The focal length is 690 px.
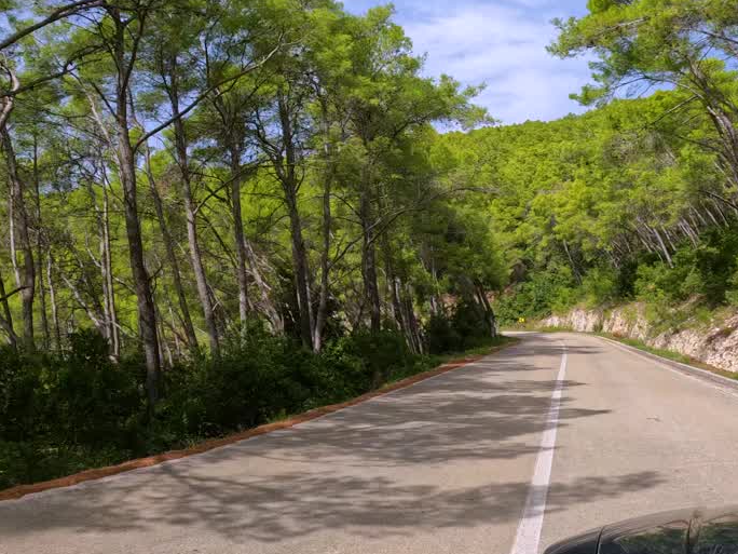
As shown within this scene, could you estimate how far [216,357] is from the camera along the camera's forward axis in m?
14.5

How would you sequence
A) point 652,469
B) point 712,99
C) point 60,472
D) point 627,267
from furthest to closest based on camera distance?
point 627,267
point 712,99
point 60,472
point 652,469

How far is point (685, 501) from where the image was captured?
18.8ft

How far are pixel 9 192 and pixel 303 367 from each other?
1232 cm

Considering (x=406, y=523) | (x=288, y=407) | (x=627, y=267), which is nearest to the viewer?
(x=406, y=523)

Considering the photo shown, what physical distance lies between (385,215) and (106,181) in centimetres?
999

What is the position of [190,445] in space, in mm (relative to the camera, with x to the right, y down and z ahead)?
(-3189, 2983, 12273)

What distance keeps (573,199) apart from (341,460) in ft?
132

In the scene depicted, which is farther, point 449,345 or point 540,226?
point 540,226

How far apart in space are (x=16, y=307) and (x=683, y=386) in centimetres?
3510

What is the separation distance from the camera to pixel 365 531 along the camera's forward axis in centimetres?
531

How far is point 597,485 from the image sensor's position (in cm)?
654

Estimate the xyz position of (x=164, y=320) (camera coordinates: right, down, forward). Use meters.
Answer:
(-11.59, 2.41, 38.59)

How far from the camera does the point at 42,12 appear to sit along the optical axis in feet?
42.6

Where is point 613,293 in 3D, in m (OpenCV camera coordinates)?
(18.32, 1.15, 52.44)

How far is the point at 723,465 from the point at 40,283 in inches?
943

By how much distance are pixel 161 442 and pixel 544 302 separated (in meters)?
69.5

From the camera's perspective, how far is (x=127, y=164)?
44.4 ft

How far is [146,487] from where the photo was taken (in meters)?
6.66

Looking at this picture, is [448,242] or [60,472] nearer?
[60,472]

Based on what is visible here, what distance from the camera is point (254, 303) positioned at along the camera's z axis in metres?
35.5

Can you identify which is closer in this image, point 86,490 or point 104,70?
point 86,490

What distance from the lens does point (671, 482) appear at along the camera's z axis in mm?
6481
